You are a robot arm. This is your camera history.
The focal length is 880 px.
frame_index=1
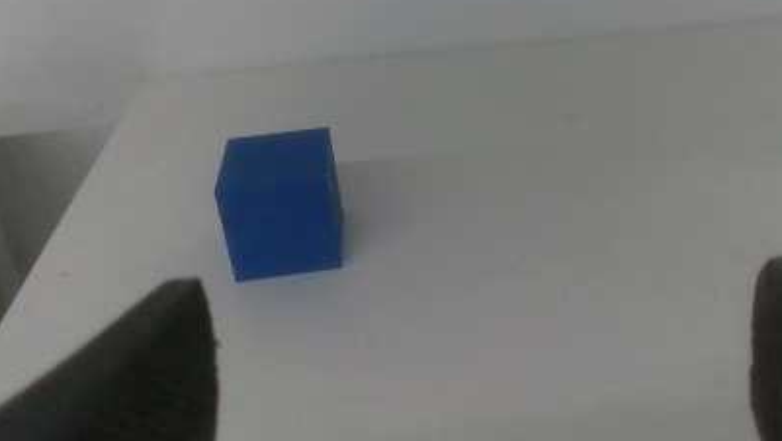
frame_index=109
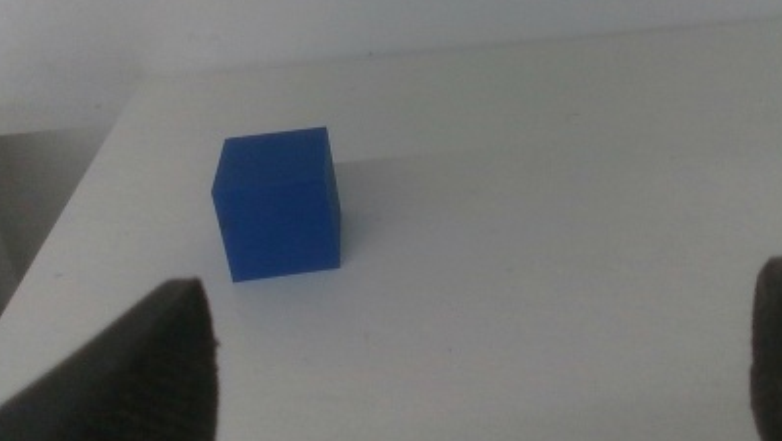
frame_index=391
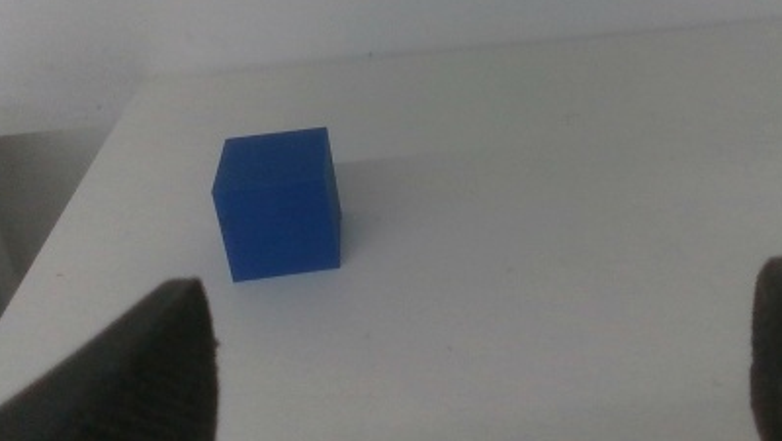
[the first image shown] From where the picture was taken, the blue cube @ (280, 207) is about 403 millimeters away.
